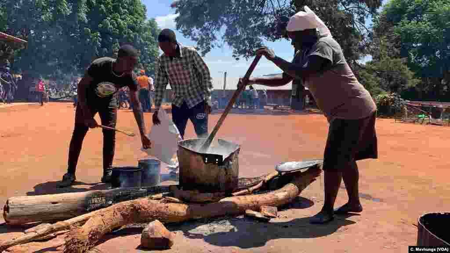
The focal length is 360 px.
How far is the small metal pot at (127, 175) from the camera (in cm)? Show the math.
Edges: (110, 177), (141, 177)
Actual size: about 34.0 cm
Size in pixels = 141 - 110 = 31 px
Depth = focal length * actual size / size in pixels = 360 * 34.0 / 31 = 394.8 cm
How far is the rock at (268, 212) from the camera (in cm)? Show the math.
Edges: (259, 211), (277, 211)
Actual size: about 16.7 cm
Size in pixels = 277 - 259 = 18 px
Depth = focal length * actual size / size in pixels = 360 * 16.7 / 18 = 334.0 cm
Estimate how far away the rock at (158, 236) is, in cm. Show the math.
Edges: (141, 235), (172, 235)
Actual size: about 23.9 cm
Size in pixels = 172 - 141 = 31 px
Depth = focal length * actual size / size in pixels = 360 * 23.9 / 31 = 277.5 cm
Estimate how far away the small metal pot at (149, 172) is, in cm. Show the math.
Edges: (149, 158), (149, 186)
Actual size: about 33.9 cm
Size in pixels = 186 - 158 = 28 px
Depth = focal length * actual size / size in pixels = 360 * 33.9 / 28 = 435.9 cm
